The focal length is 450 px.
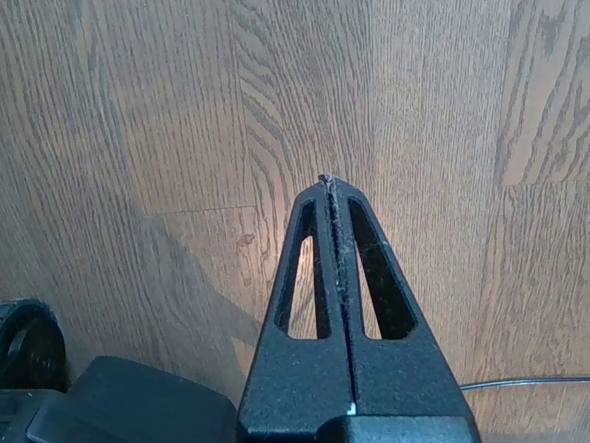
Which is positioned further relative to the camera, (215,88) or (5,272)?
(5,272)

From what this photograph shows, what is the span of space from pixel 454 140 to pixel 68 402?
0.421 metres

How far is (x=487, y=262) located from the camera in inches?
19.65

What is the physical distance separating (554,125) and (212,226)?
1.183 feet

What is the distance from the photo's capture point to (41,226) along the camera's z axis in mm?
488

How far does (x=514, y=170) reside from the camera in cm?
45.6

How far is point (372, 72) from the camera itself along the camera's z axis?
16.44 inches

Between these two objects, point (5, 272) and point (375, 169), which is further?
point (5, 272)

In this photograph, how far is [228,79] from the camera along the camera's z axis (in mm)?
422

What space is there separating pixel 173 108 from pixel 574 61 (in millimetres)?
380

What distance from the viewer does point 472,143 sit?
0.444m

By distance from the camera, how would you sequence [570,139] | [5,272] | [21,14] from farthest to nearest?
[5,272] > [570,139] > [21,14]

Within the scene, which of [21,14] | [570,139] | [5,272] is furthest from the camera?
[5,272]

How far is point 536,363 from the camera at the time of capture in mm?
559

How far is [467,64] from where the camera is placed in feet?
1.358

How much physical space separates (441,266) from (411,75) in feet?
0.694

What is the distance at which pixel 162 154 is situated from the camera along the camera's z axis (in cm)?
45.3

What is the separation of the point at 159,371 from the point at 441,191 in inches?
14.84

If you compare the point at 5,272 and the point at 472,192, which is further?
the point at 5,272

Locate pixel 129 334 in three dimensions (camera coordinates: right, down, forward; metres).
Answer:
(-0.202, 0.138, 0.548)

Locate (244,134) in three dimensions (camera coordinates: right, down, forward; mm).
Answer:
(-50, -86, 444)

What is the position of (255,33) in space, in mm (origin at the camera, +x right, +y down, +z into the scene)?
(-36, -170, 405)

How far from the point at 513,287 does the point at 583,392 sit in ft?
0.669
